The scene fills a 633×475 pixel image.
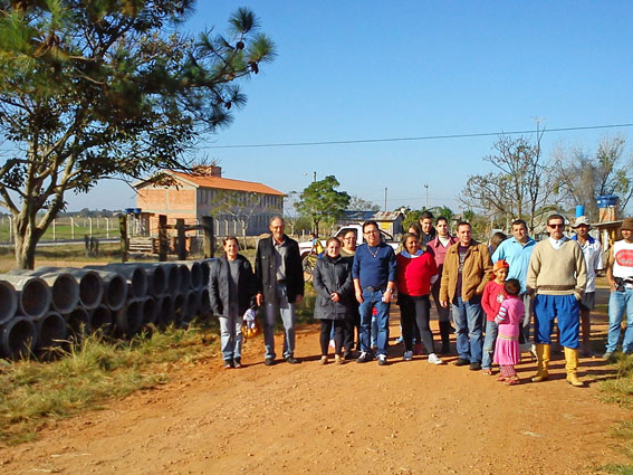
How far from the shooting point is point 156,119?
31.1 feet

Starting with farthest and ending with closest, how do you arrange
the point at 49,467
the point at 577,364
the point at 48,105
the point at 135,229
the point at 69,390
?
the point at 135,229 → the point at 48,105 → the point at 577,364 → the point at 69,390 → the point at 49,467

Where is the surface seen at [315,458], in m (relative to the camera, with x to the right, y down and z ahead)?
(-0.01, 1.56, 4.61)

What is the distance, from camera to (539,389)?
21.4ft

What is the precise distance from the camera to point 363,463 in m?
4.53

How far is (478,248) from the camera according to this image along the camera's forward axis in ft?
23.8

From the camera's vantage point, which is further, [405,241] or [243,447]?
[405,241]

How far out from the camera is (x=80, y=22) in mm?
7986

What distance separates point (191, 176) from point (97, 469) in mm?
6997

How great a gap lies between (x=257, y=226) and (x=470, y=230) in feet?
167

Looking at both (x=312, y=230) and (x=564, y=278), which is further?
(x=312, y=230)

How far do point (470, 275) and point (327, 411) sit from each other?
2.38 metres

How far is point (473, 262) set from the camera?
281 inches

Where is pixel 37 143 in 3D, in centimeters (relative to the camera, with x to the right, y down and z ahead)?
(-454, -153, 1045)

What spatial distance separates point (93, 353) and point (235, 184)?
50893 millimetres

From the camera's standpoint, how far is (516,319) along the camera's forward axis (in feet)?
22.1

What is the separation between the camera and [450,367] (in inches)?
287

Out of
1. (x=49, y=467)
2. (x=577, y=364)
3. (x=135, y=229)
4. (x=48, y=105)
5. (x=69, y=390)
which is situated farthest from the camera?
(x=135, y=229)

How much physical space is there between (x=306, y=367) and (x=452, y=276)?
1.94 m

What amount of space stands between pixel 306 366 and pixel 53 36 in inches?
181

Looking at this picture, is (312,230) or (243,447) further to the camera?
(312,230)

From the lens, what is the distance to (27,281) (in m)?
7.89

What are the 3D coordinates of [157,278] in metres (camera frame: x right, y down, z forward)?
(-2.54, 0.66, 10.36)
